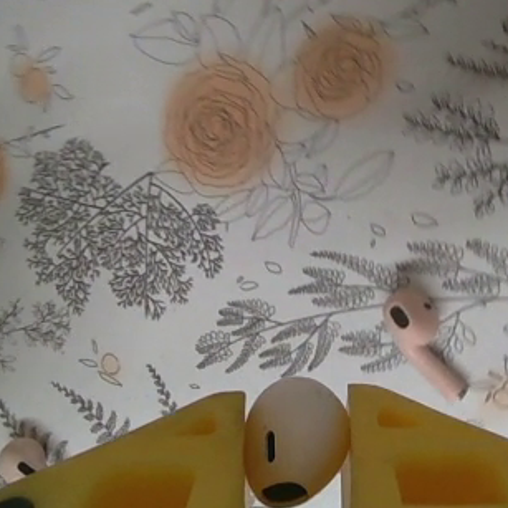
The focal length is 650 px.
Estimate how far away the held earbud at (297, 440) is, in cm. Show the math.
Actual size ≈ 1.5 cm
Endpoints: (297, 376), (297, 505)
Size in the image = 505 - 376 = 129 px
Distance = focal length * actual size / size in the image = 650 * 1.5 / 129 = 7.6 cm
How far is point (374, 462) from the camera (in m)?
0.070
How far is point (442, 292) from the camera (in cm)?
17.5
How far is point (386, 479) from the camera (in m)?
0.066
